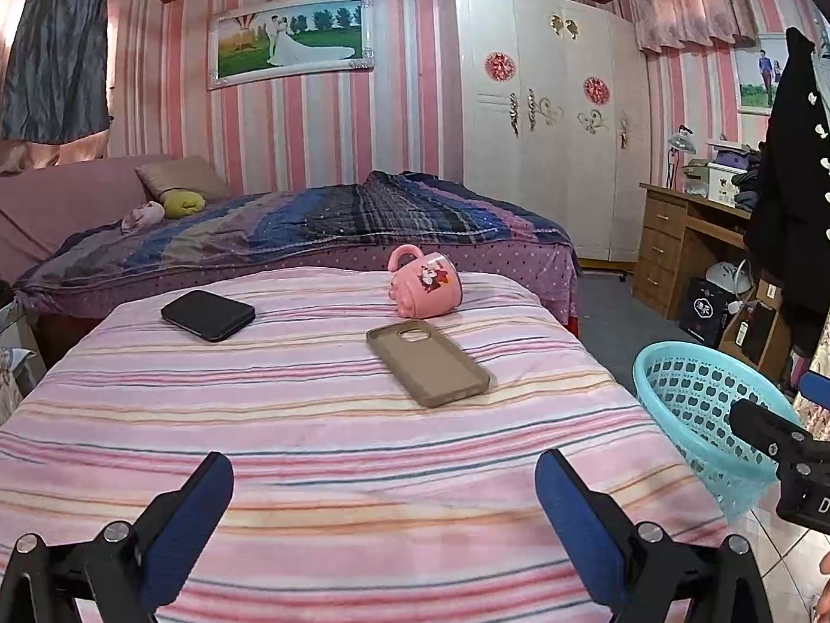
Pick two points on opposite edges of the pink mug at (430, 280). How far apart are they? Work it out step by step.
Physical size ≈ 8.5 cm
Opposite edges: (390, 282), (459, 279)
Size in the image = √((459 − 390)² + (282 − 279)²) = 69 px
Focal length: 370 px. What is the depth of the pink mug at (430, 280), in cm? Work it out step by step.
Depth = focal length × physical size ÷ size in the image = 370 × 8.5 ÷ 69 = 45.6 cm
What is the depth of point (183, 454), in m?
0.26
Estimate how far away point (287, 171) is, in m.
2.62
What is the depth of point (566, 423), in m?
0.28
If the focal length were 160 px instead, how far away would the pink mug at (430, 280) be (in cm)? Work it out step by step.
Depth = focal length × physical size ÷ size in the image = 160 × 8.5 ÷ 69 = 19.7 cm
